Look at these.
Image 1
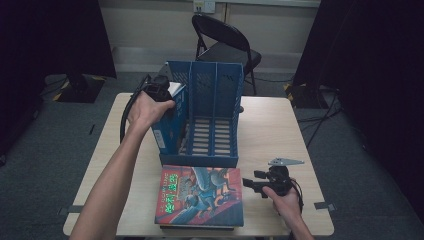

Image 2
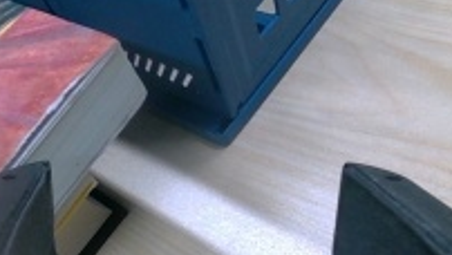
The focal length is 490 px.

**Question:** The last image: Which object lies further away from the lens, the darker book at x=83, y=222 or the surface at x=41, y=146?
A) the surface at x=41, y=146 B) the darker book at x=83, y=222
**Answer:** B

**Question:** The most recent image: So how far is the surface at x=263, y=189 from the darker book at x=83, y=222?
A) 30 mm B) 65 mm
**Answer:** B

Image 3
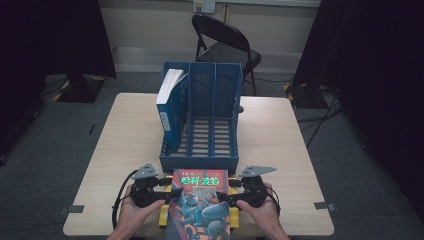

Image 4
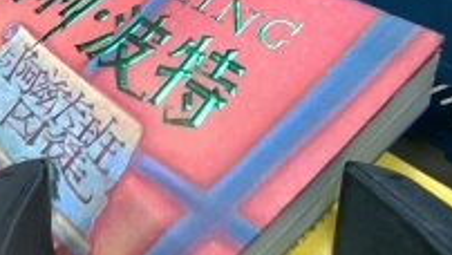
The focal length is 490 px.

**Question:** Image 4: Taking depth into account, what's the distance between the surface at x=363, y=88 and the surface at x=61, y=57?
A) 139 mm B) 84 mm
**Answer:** B

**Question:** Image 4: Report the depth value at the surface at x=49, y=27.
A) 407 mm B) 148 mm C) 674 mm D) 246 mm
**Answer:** B

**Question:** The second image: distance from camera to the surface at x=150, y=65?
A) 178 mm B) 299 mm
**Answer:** A

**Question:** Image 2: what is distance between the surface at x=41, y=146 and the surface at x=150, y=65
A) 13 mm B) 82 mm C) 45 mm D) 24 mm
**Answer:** B

